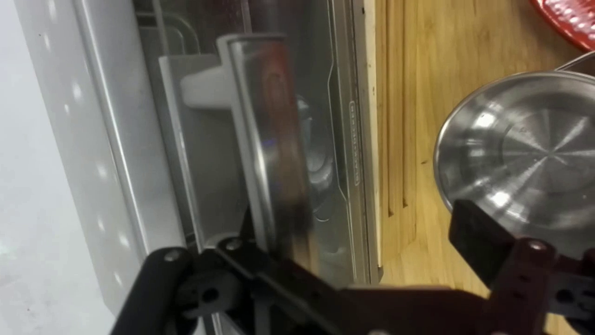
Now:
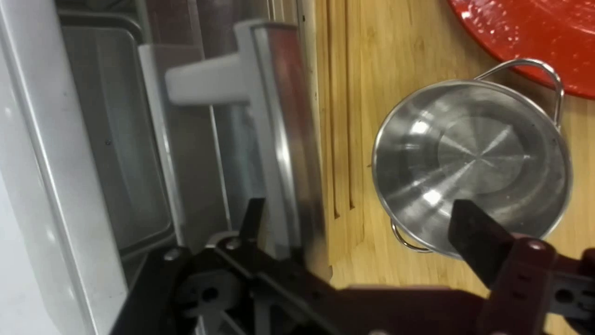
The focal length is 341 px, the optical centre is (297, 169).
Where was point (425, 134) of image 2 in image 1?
[489, 129]
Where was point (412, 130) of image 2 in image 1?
[474, 125]
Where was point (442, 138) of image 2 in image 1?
[508, 134]
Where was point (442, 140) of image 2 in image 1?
[508, 136]
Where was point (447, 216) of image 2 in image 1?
[515, 215]
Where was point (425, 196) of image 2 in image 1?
[489, 195]
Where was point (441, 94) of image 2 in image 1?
[510, 87]
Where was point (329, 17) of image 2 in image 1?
[388, 10]
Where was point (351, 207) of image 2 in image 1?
[404, 205]
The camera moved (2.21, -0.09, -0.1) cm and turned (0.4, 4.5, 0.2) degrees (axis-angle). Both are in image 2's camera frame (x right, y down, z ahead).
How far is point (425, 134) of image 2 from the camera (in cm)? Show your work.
In image 1: (489, 129)
Lens distortion: small
Corrected for the turn = (489, 129) rotated by (-0.4, -4.5, -0.2) degrees = (455, 132)
Parallax in x = 455 - 425 = 30 px
Pixels from centre = 455 - 297 = 158 px
Depth = (focal length * move right - pixels from centre * move ahead) / parallax = (341 * 2.21 - 158 * (-0.1)) / 30 = (753.61 - (-15.8)) / 30 = 769.41 / 30 = 25.6 cm
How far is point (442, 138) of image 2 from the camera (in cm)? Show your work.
In image 1: (508, 134)
Lens distortion: small
Corrected for the turn = (508, 134) rotated by (-0.4, -4.5, -0.2) degrees = (472, 137)
Parallax in x = 472 - 442 = 30 px
Pixels from centre = 472 - 297 = 175 px
Depth = (focal length * move right - pixels from centre * move ahead) / parallax = (341 * 2.21 - 175 * (-0.1)) / 30 = (753.61 - (-17.5)) / 30 = 771.11 / 30 = 25.7 cm
